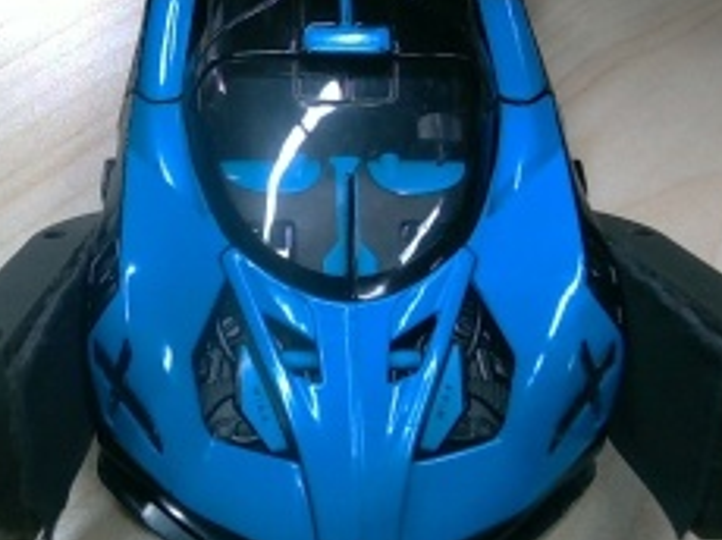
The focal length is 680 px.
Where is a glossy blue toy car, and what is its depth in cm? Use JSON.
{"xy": [359, 350], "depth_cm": 7.3}
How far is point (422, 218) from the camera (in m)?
0.078
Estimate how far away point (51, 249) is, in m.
0.082
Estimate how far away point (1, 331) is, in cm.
6.5
